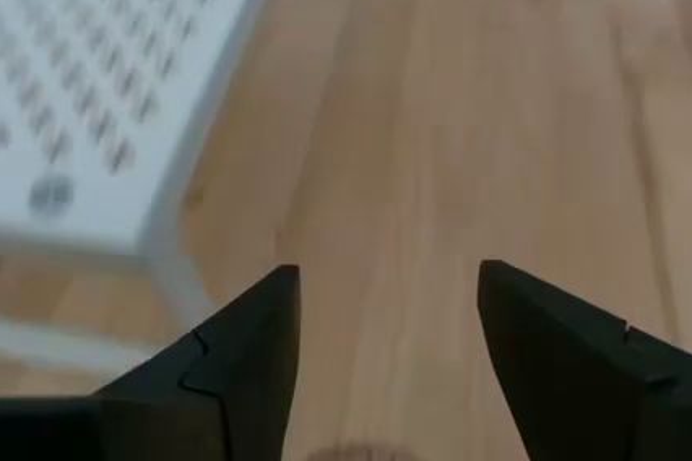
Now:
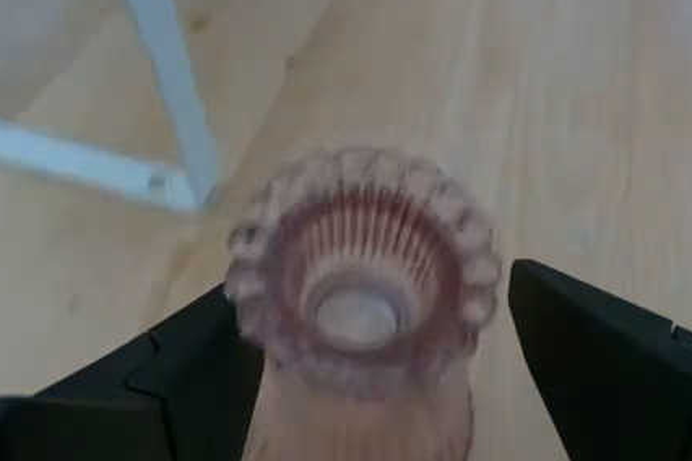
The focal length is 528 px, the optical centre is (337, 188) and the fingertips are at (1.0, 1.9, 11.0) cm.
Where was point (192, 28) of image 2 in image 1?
[190, 202]
